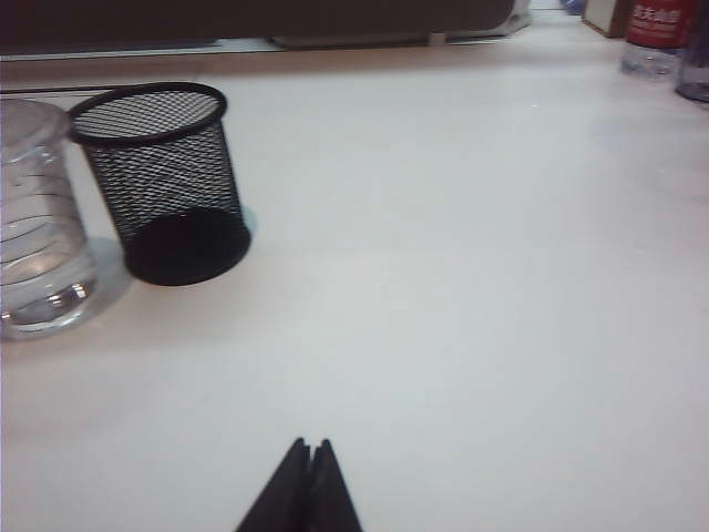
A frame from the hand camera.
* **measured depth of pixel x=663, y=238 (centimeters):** 35.4
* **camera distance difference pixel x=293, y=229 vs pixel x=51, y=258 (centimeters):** 10.0
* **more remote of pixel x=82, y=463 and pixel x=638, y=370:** pixel x=638, y=370
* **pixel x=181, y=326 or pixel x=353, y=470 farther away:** pixel x=181, y=326
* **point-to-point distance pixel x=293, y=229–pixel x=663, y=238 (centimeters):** 26.1
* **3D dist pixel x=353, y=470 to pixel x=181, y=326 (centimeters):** 13.4
